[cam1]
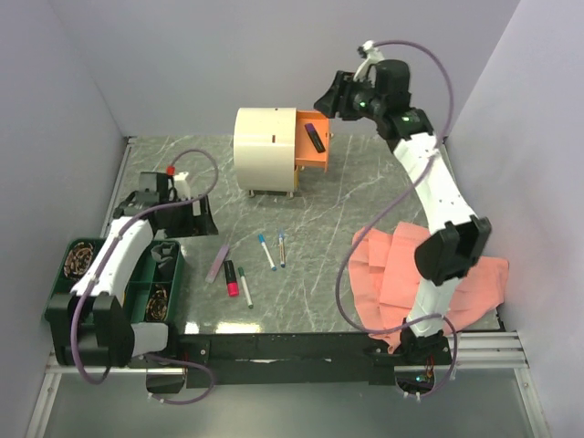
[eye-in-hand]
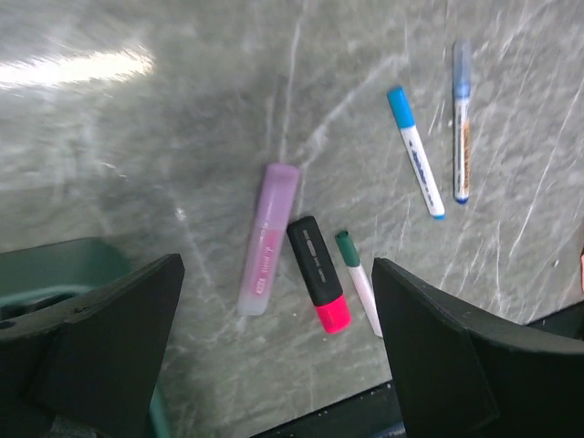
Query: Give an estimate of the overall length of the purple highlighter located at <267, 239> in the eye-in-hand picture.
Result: 11.7 cm
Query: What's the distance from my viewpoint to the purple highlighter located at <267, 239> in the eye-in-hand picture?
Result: 25.6 cm
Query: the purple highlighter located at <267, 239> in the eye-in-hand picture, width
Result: 2.3 cm
